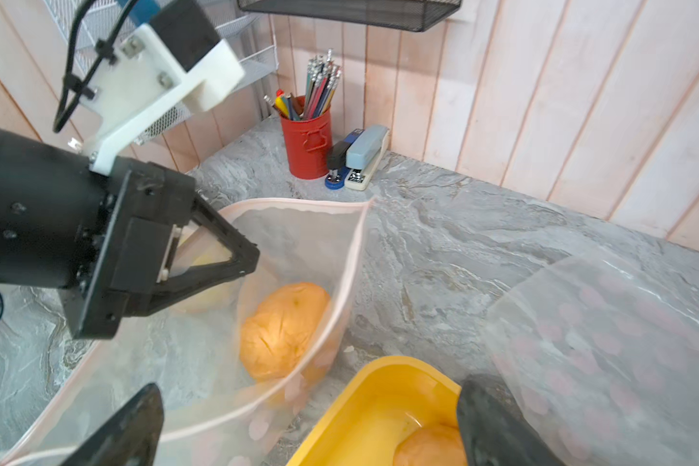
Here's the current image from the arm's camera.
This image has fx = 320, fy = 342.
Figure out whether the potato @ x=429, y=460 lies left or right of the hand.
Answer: Compared with the jaws, the potato @ x=429, y=460 is off to the right.
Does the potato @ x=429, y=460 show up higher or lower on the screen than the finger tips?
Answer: The potato @ x=429, y=460 is lower in the photo.
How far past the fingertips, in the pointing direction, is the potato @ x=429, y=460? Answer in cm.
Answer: Projected onto the approach axis, the distance from the fingertips to the potato @ x=429, y=460 comes to 9 cm.
